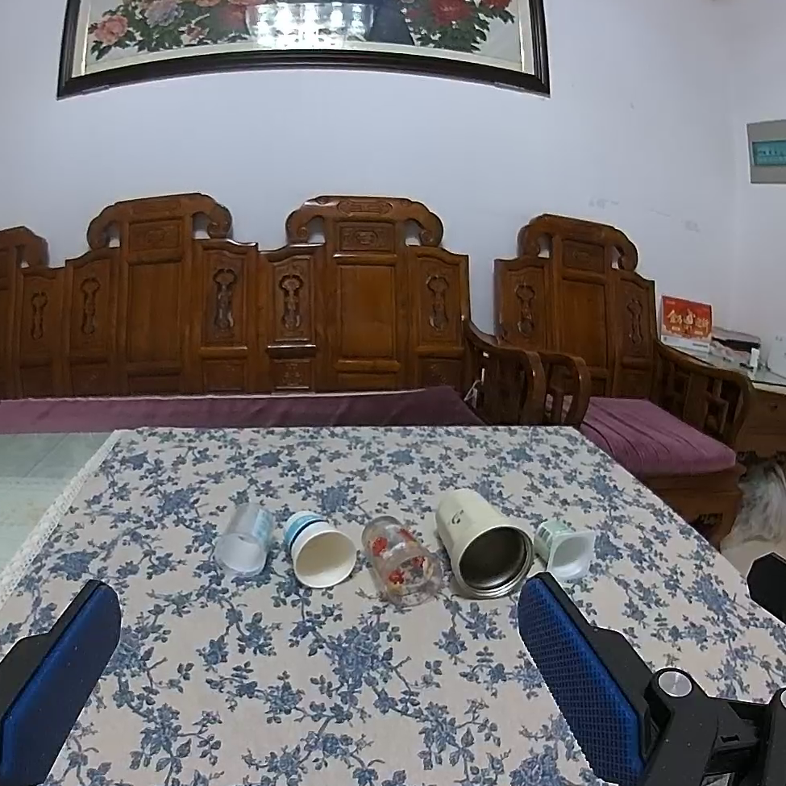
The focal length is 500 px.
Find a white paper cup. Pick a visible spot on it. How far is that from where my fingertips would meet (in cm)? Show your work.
Where the fingertips would meet: pixel (320, 570), depth ≈ 13.1 cm
White paper cup: pixel (323, 554), depth ≈ 53.5 cm
Ahead = object depth - fingertip depth = 53.5 - 13.1 = 40.4 cm
Right of the fingertips ≈ 0.3 cm
Down from the fingertips ≈ 8.9 cm
Straight-line distance = sqrt(ahead^2 + right^2 + down^2) = sqrt(40.4^2 + 0.3^2 + 8.9^2) = 41.4 cm
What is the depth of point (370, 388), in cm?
161.4
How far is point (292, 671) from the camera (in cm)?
42.4
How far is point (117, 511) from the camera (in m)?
0.682
